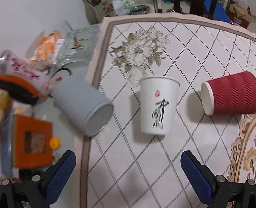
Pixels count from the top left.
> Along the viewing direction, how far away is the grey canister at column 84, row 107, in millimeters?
Maybe 193 mm.
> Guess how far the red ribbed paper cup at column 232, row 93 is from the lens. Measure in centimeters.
It's roughly 15.4 cm from the lens.
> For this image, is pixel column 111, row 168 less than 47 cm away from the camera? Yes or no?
yes
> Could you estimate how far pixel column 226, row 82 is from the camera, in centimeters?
Pixel column 226, row 82 sits about 16.3 cm away.
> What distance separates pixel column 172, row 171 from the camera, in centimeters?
The depth is 20.1 cm.
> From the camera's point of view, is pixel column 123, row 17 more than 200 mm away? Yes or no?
yes
